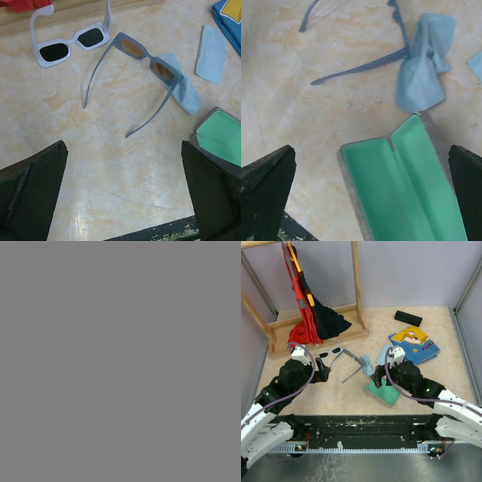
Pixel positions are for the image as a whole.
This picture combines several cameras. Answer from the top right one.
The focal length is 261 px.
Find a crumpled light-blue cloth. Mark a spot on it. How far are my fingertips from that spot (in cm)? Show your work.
Where the fingertips would meet: at (374, 150), depth ≈ 14.9 cm
Crumpled light-blue cloth: at (424, 63), depth ≈ 30.8 cm
Ahead = object depth - fingertip depth = 30.8 - 14.9 = 15.9 cm
Right of the fingertips ≈ 5.6 cm
Down from the fingertips ≈ -8.1 cm
Straight-line distance = √(ahead² + right² + down²) = √(15.9² + 5.6² + (-8.1)²) = 18.7 cm
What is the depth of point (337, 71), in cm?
37.0
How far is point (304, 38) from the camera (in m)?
0.400
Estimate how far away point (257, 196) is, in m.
0.101
